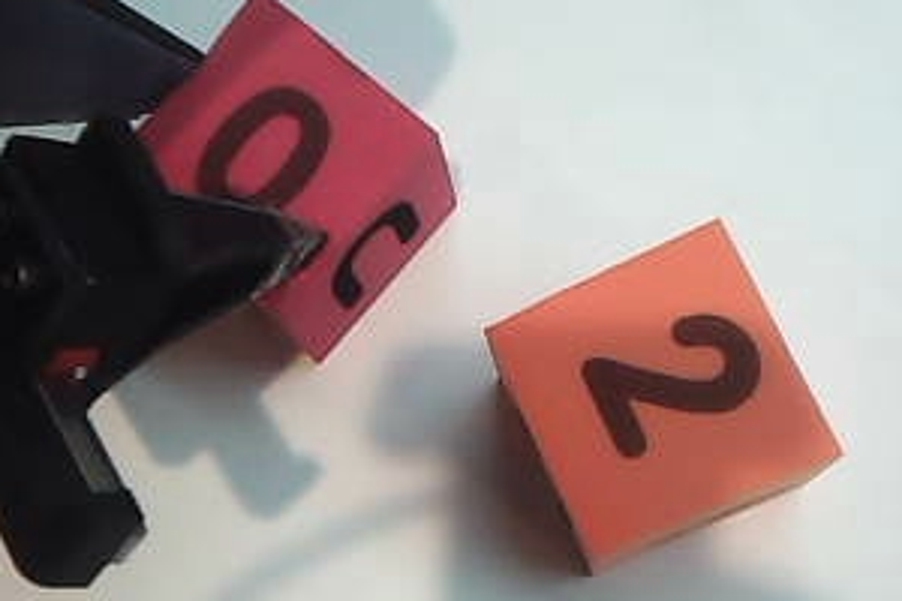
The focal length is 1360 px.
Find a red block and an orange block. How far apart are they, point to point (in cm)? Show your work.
Red block: at (278, 124), depth ≈ 28.5 cm
Orange block: at (659, 389), depth ≈ 26.2 cm
Gap in the image plane ≈ 9.3 cm
Depth gap = 28.5 − 26.2 = 2.3 cm
Total distance = √(gap in the image plane² + depth gap²) = √(9.3² + 2.3²) = 9.6 cm
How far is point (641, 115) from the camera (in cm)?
32.2
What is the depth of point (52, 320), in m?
0.18
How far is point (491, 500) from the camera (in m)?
0.31
